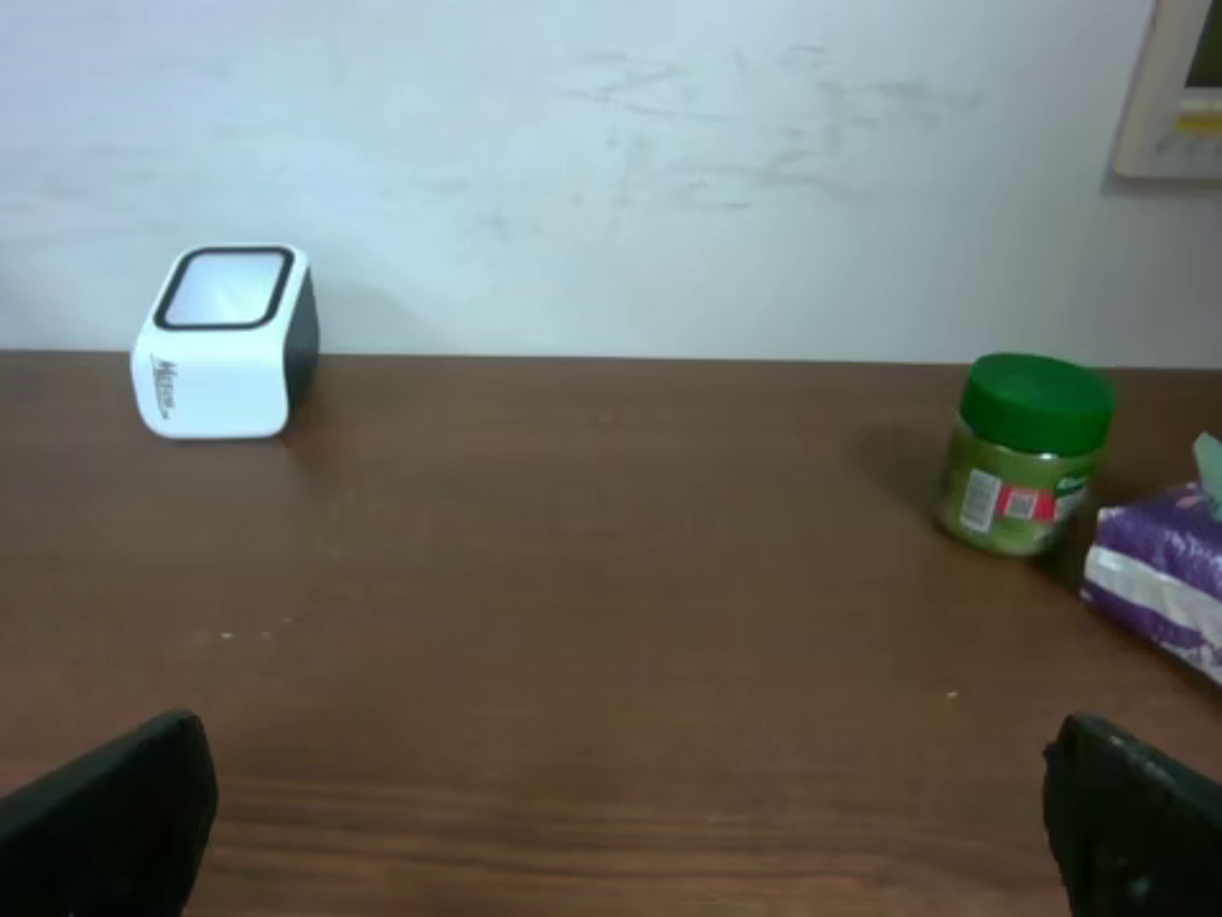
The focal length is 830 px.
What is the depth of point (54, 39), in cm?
52.6
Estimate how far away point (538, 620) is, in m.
0.370
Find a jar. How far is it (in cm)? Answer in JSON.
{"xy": [1037, 403], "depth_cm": 37.4}
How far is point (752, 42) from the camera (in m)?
0.519
